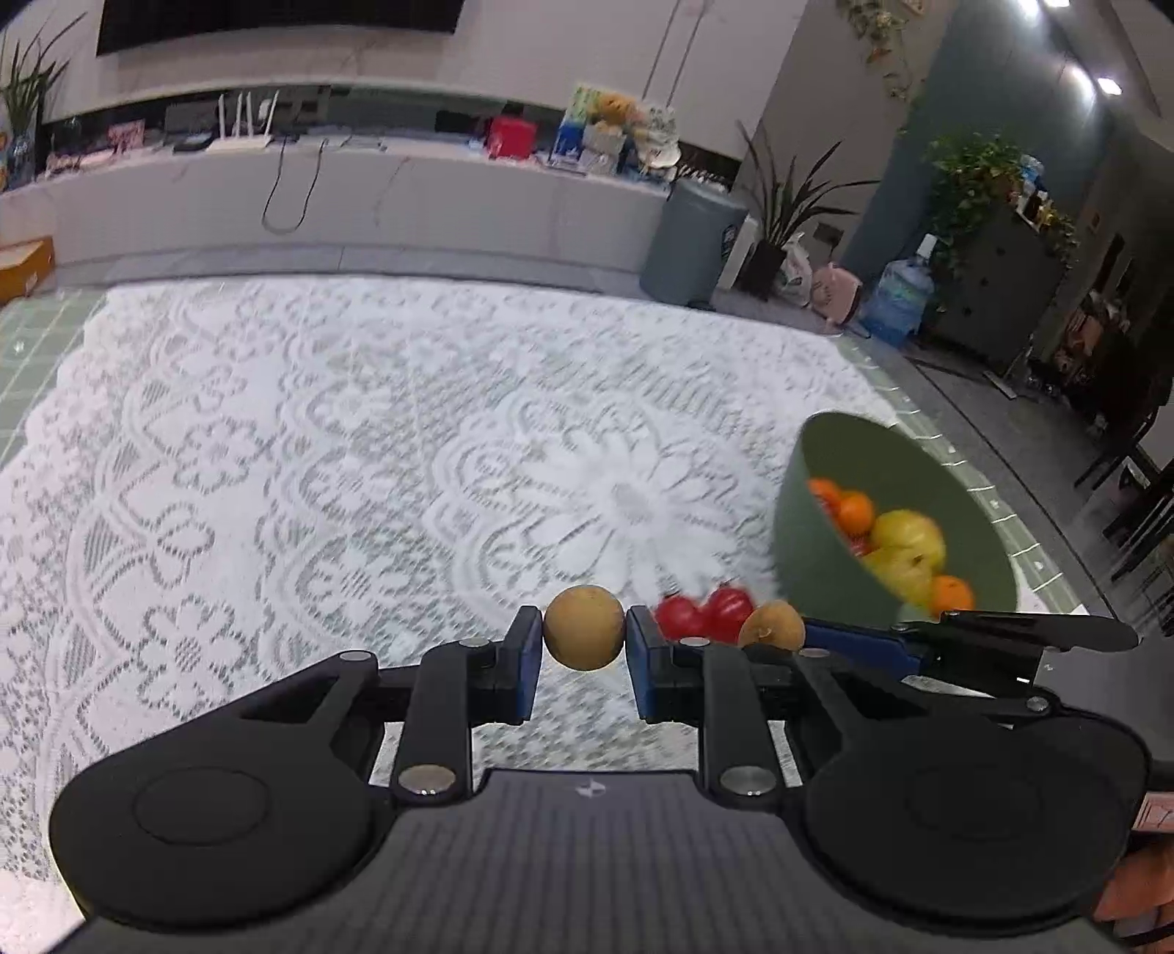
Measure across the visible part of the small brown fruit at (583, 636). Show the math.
Actual size ≈ 2.4 cm
Endpoints: (583, 585), (583, 671)
Size in pixels = 671 - 585 = 86 px
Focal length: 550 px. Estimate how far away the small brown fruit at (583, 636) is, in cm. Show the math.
Depth = focal length * actual size / size in pixels = 550 * 2.4 / 86 = 15.3 cm
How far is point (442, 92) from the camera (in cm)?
143.7
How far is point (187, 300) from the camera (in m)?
0.395
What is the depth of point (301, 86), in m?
1.205
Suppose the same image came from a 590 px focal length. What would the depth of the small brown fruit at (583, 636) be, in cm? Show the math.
Depth = focal length * actual size / size in pixels = 590 * 2.4 / 86 = 16.5 cm
